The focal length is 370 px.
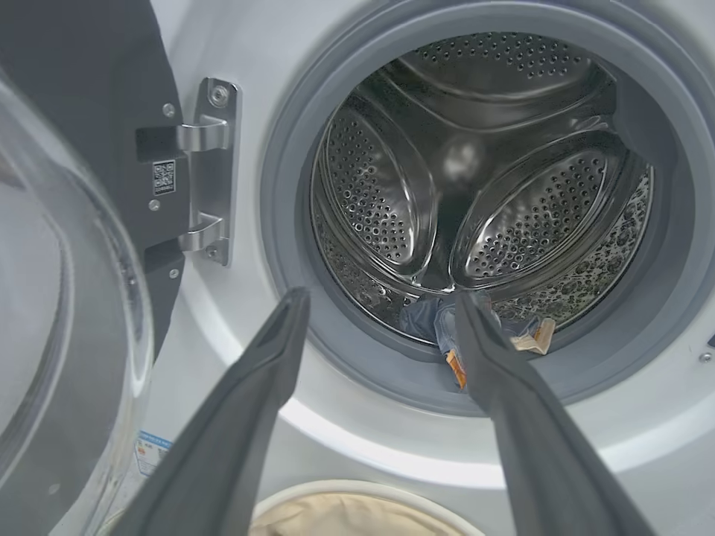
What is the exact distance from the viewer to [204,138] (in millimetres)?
251

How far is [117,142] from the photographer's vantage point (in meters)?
0.191

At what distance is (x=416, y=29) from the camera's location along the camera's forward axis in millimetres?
204

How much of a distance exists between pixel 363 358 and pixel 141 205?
0.759 feet

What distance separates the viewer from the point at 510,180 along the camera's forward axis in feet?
1.766

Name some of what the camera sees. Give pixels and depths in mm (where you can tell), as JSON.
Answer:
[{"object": "QR sticker", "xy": [164, 177], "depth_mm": 235}, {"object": "hinge", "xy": [213, 171], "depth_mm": 281}, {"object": "door", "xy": [91, 74], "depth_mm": 164}, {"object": "blue-edged label", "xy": [151, 450]}]

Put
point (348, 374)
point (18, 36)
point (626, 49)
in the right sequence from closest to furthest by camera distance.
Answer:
1. point (18, 36)
2. point (626, 49)
3. point (348, 374)

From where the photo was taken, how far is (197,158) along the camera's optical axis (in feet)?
0.904

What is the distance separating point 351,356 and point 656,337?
0.844ft

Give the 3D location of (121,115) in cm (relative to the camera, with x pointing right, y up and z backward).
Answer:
(-11.7, 7.6, -18.8)

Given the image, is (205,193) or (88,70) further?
(205,193)

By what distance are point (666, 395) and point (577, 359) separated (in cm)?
7.4

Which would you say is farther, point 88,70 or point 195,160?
point 195,160

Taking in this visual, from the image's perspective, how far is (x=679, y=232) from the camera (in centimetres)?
22.8

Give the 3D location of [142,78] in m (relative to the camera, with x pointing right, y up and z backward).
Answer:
(-0.109, 0.096, -0.190)

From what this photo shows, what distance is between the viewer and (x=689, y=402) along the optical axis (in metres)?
0.274

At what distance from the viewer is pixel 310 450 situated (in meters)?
0.394

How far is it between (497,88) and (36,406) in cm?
55.0
